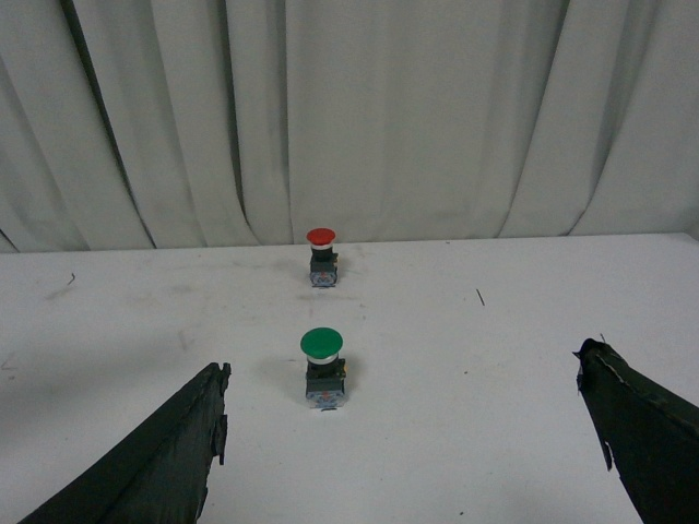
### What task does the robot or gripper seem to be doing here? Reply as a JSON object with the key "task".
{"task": "reaching toward push buttons standing on a table, possibly to press or pick one up"}

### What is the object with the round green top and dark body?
a push button switch

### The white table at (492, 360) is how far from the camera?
47.4 centimeters

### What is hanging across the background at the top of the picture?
It is a pale grey curtain with vertical folds.

